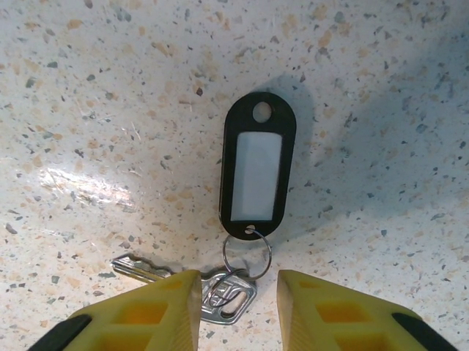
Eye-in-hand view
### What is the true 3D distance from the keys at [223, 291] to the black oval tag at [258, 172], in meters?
~0.049 meters.

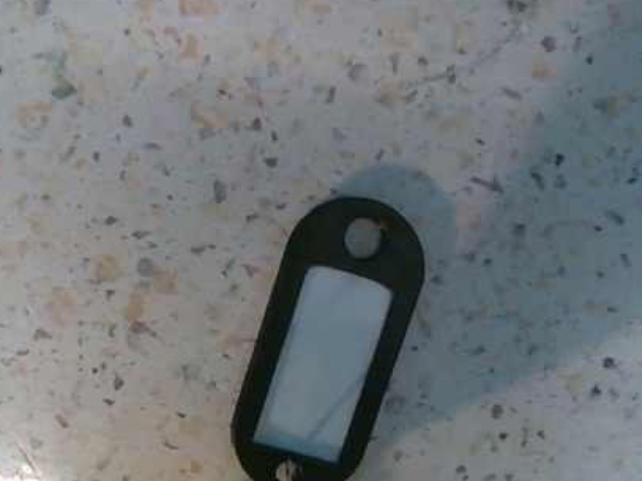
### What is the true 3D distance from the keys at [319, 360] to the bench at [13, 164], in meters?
~0.054 meters.

